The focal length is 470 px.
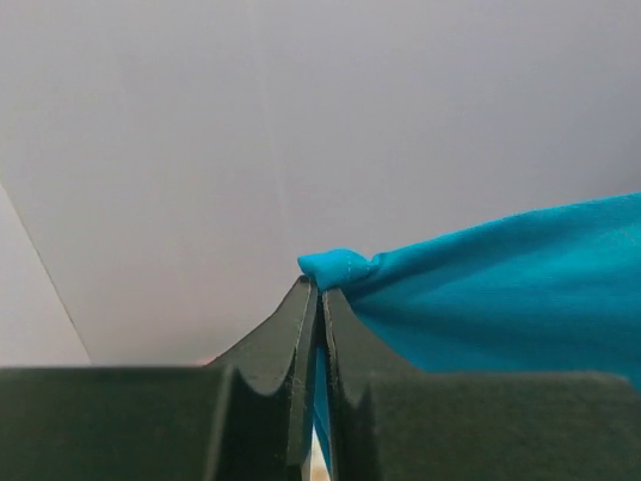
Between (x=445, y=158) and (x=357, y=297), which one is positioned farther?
(x=445, y=158)

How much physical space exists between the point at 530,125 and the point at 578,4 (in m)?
0.19

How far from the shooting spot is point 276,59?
653 millimetres

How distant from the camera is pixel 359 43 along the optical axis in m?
0.66

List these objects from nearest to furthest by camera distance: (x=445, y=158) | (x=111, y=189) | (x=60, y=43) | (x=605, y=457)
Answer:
(x=605, y=457) < (x=60, y=43) < (x=111, y=189) < (x=445, y=158)

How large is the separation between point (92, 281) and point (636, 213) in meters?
0.78

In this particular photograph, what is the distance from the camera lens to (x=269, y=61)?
25.67 inches

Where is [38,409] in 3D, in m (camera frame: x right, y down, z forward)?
(-0.019, 0.012, 0.032)

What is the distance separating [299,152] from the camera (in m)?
0.72

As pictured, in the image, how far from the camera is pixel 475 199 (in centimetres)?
83.0

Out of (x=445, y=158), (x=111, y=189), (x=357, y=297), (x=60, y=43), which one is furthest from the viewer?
(x=445, y=158)

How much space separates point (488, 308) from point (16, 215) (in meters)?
0.72

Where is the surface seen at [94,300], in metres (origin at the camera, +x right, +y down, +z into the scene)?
(-0.376, 0.099, 0.779)

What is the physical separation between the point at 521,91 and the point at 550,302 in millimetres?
694

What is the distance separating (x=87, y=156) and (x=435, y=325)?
650 mm

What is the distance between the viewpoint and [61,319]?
2.439ft

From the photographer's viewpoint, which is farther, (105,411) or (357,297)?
(357,297)

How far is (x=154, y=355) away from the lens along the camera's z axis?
0.86m

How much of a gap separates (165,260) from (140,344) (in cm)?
18.1

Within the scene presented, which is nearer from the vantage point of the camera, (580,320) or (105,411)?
(105,411)

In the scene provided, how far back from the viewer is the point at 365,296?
149 millimetres

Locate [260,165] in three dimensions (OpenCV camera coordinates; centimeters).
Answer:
(-9.2, -11.6, 72.3)

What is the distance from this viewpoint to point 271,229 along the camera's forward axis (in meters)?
0.78
